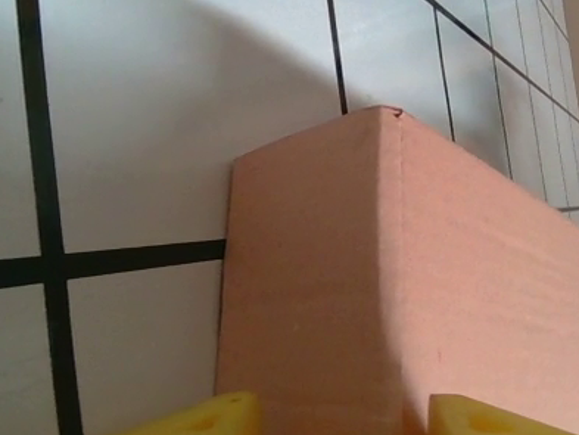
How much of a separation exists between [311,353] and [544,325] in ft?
0.24

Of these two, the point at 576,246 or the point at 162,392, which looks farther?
the point at 576,246

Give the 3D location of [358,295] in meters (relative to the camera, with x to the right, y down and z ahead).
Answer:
(0.011, 0.012, 0.093)

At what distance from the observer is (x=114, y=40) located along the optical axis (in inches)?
4.17

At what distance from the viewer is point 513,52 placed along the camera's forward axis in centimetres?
39.1

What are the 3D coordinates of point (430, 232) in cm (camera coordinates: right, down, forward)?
(2.6, 0.3, 10.3)

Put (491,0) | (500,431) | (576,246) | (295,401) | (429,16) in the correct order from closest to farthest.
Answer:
(500,431) → (295,401) → (576,246) → (429,16) → (491,0)

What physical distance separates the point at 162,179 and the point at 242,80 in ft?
0.12

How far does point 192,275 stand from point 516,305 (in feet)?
0.23

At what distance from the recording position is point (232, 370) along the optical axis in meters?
0.11

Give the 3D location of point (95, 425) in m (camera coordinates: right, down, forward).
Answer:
(-0.030, 0.032, 0.093)

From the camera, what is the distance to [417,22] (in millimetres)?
238

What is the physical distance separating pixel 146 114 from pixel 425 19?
0.569 ft

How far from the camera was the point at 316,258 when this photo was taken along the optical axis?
101 mm

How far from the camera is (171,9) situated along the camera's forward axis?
119mm

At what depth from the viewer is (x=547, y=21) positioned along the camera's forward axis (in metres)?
0.54

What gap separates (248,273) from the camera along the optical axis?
114mm

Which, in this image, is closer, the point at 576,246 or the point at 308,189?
the point at 308,189

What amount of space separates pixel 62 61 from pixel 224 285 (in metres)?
0.05

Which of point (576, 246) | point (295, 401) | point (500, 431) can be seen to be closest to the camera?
point (500, 431)

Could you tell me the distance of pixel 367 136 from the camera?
0.10m
